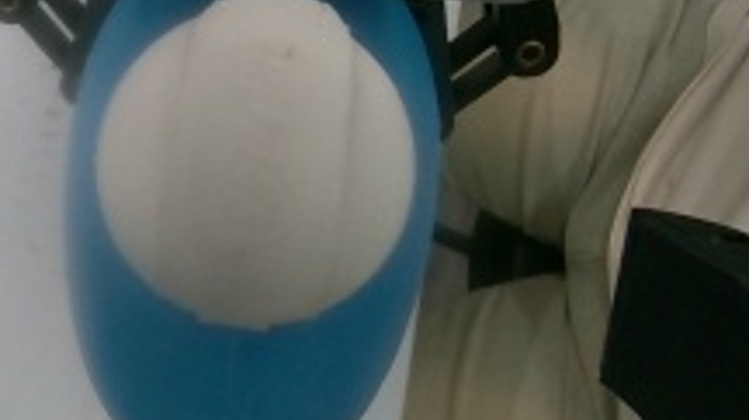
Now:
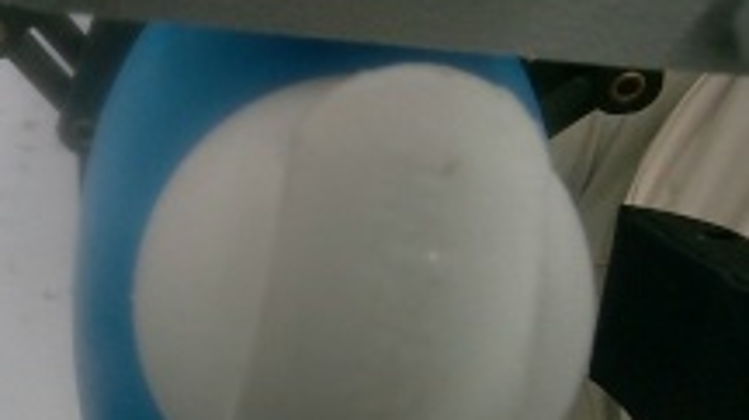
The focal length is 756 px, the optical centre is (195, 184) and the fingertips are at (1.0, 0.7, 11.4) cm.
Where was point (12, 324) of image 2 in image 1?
[32, 302]
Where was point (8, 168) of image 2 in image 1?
[30, 153]
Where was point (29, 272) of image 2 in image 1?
[47, 250]
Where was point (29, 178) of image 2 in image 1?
[48, 161]
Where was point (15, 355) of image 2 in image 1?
[35, 332]
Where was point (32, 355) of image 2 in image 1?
[51, 332]
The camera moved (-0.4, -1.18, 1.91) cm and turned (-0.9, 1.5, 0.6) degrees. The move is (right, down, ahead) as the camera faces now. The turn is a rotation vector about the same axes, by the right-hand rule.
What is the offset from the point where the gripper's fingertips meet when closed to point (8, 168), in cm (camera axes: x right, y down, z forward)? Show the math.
Match in image 1: (30, 153)
Lens distortion: small
With the camera's turn undone = (30, 153) rotated by (0.9, -1.5, -0.6) degrees = (9, 143)
Disparity in y = 143 - 168 = -25 px
Pixels from centre = 143 - 184 = -41 px
Depth = (focal length * move down - pixels from centre * move ahead) / disparity = (756 * (-1.18) - (-41) * 1.91) / (-25) = (-892.08 - (-78.31)) / (-25) = -813.77 / (-25) = 32.6 cm
Right of the camera = (x - centre x) * depth / focal length = (8 - 195) * 32.6 / 756 = -8.1 cm
Down from the camera = (y - centre y) * depth / focal length = (168 - 184) * 32.6 / 756 = -0.7 cm
Offset = (right, down, depth) - fingertips = (-8.1, -0.7, 32.6) - (1.0, 0.7, 11.4) = (-9.1, -1.4, 21.2) cm
If I closed now, would that point be between the fingertips? no
